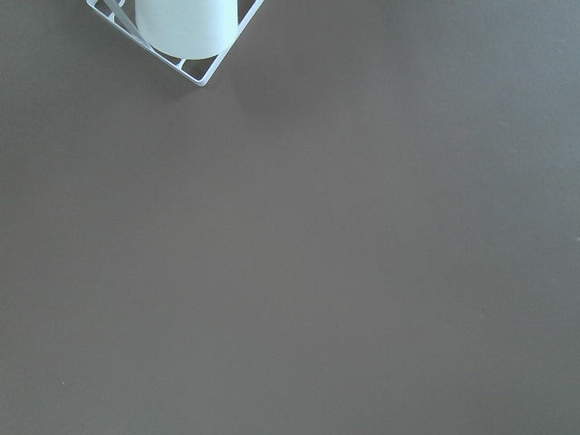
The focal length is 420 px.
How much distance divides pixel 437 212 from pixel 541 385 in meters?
0.20

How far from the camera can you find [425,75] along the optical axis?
1.361 ft

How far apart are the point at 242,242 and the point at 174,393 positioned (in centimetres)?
16.3

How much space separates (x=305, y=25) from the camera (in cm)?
41.1

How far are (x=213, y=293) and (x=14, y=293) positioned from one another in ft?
0.63

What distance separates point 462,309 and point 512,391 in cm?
9.8

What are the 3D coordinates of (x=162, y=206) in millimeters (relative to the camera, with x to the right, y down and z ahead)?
(-124, -13, 411)

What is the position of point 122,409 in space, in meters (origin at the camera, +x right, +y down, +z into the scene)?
(-0.164, 0.186, 0.413)

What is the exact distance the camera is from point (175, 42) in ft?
1.09

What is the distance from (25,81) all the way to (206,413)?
36.8 cm

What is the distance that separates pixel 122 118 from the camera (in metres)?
0.41

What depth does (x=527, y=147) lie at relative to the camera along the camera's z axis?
419mm

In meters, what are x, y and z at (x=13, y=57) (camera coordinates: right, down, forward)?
(-0.268, -0.157, 0.405)

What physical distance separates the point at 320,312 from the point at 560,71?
1.113ft

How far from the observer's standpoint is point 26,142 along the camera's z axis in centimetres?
40.6

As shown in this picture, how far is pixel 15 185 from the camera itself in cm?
40.7

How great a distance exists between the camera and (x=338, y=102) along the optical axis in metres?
0.41

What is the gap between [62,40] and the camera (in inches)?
15.97
